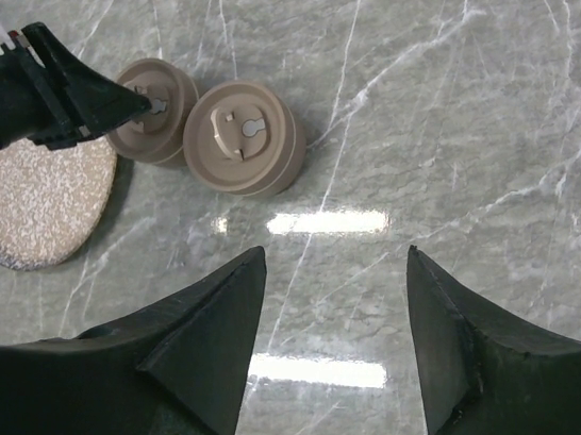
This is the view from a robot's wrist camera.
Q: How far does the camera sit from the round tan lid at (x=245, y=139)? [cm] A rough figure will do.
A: about 41 cm
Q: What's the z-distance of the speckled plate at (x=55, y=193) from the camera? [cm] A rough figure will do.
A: about 56 cm
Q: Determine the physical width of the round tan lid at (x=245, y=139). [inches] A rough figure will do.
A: about 5 in
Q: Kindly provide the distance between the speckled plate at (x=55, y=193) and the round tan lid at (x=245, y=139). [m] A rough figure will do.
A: about 0.33 m
